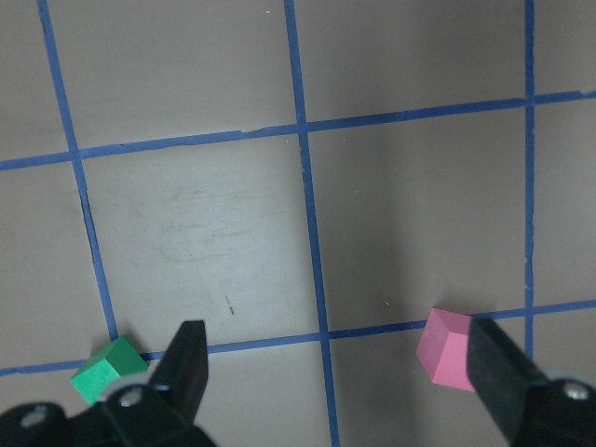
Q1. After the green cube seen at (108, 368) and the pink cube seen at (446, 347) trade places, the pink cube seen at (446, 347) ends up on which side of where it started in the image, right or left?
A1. left

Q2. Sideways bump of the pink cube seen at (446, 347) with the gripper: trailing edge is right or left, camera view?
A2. left

